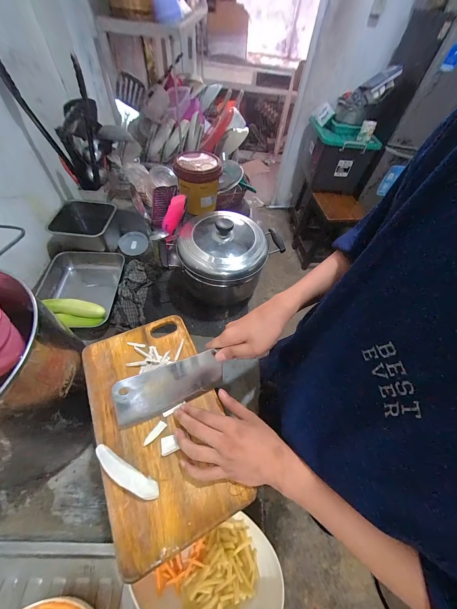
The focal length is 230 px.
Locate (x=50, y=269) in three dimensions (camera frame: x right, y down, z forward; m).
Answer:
(-0.519, -0.104, 0.677)

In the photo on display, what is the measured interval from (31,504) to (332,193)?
77.93 inches

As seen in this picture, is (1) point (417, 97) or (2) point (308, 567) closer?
(2) point (308, 567)

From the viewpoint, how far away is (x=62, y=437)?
0.380 m

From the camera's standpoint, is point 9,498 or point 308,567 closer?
point 9,498

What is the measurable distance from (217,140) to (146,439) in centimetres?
115.6

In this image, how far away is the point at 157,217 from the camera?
2.118 ft

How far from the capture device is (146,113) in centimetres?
95.0

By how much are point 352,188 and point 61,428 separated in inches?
76.91

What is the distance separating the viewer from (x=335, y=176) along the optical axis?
1.581m

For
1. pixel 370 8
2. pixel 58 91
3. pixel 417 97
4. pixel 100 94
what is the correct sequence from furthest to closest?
1. pixel 370 8
2. pixel 417 97
3. pixel 100 94
4. pixel 58 91

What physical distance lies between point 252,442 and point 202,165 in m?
0.640

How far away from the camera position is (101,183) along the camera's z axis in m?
0.724

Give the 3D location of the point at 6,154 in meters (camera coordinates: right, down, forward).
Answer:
(-0.515, -0.348, 0.536)

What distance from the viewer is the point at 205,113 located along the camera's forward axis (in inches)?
54.69

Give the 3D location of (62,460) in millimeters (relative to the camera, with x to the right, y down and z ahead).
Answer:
(-305, 288, 426)

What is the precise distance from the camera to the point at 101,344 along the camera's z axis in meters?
0.410

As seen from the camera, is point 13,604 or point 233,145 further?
point 233,145

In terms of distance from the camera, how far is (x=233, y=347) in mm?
345

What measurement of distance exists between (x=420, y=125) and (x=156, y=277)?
1745 millimetres

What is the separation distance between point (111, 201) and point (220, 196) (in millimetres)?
349

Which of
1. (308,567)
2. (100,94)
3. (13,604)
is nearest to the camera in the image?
(13,604)

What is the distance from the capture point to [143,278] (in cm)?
66.7
